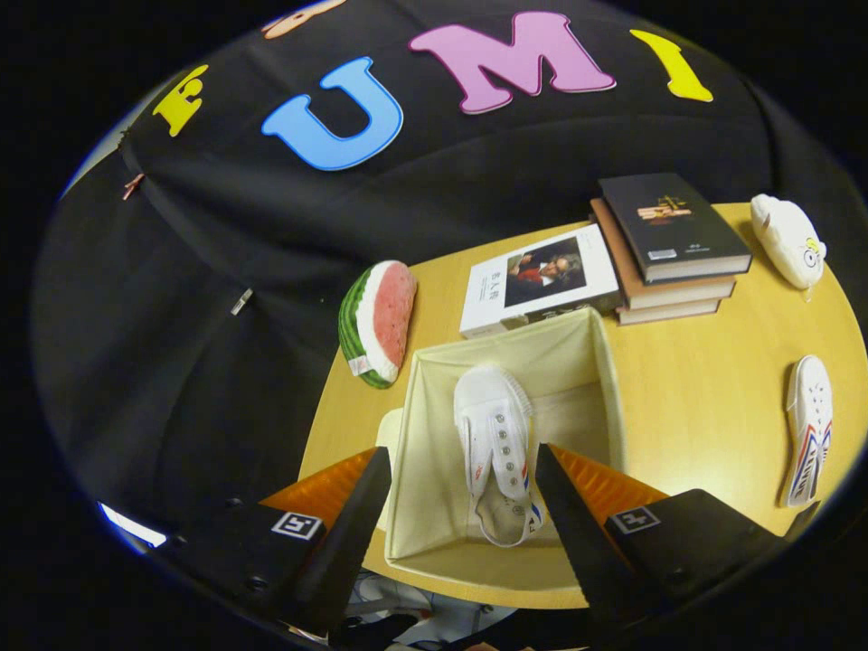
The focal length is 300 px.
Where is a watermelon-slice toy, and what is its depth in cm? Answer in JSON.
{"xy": [379, 321], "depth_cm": 54.4}
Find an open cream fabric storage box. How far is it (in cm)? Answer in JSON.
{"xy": [613, 398], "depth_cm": 20.8}
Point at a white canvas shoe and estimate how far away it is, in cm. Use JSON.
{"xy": [497, 444], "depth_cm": 29.1}
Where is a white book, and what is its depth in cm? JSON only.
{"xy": [538, 280], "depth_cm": 45.9}
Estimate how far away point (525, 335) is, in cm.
28.3
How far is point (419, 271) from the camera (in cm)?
77.2
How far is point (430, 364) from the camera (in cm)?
33.5
